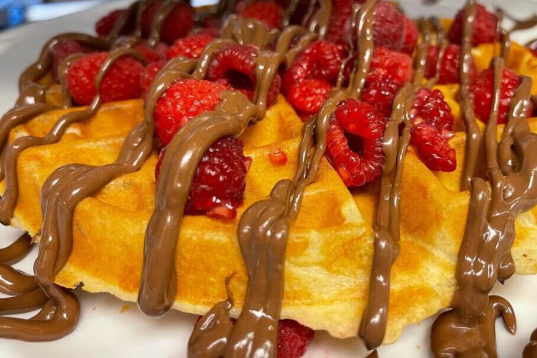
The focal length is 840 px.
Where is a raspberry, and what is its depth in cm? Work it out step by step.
Pixel: (217, 179)
Edges: (198, 214), (236, 139)
Size in pixels = √((236 − 198)² + (214 − 139)²) = 84 px
True size ≈ 2.0 cm
Distance from the camera = focal length × true size ÷ size in pixels = 840 × 2.0 ÷ 84 = 20.0 cm
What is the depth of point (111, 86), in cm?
24.8
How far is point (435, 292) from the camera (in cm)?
20.1
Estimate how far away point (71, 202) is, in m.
0.205
